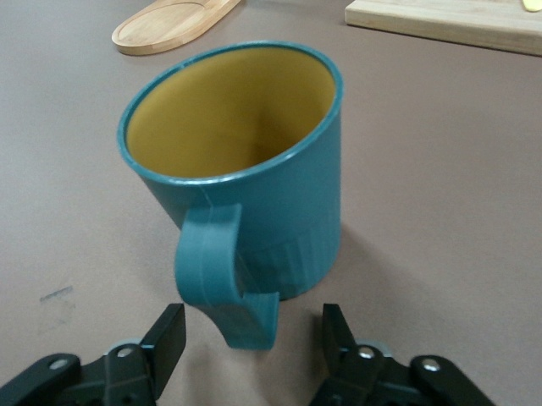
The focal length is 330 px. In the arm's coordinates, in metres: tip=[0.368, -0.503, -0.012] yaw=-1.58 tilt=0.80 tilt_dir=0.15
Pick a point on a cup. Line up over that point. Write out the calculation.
Cup: at (254, 168)
Where the gripper would land: (253, 330)
Gap right in the picture ≈ 0.022 m
Gap up in the picture ≈ 0.009 m
Picture right, in the arm's axes = (cos(yaw), sin(yaw)) = (cos(-1.58), sin(-1.58)) = (-0.009, -1.000)
Picture up, in the arm's axes = (-sin(yaw), cos(yaw)) = (1.000, -0.009)
Move = gap right × picture right + gap up × picture up = 0.022 × (-0.009, -1.000) + 0.009 × (1.000, -0.009) = (0.009, -0.022) m
New position = tip + move = (0.368, -0.503) + (0.009, -0.022) = (0.377, -0.525) m
Distance to move = √(0.009² + (-0.022)²) = 0.024 m
Lined up before moving (within 0.02 m)? 0.024 ≥ 0.02, so no
